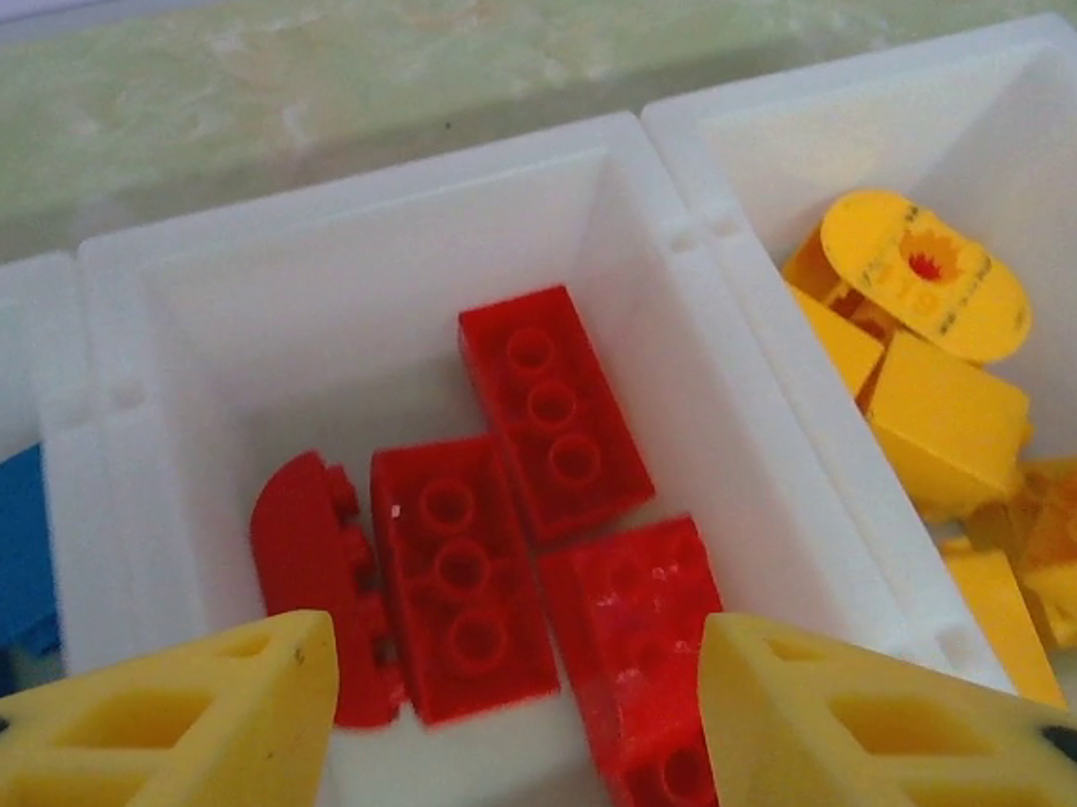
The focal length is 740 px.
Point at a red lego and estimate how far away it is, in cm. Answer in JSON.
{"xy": [574, 464], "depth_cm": 18.9}
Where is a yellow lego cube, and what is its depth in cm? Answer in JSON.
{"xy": [947, 423], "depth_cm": 18.8}
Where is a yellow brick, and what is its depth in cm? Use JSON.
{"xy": [985, 577], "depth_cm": 17.4}
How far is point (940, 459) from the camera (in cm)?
18.4
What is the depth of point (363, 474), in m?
0.205
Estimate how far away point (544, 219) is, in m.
0.175
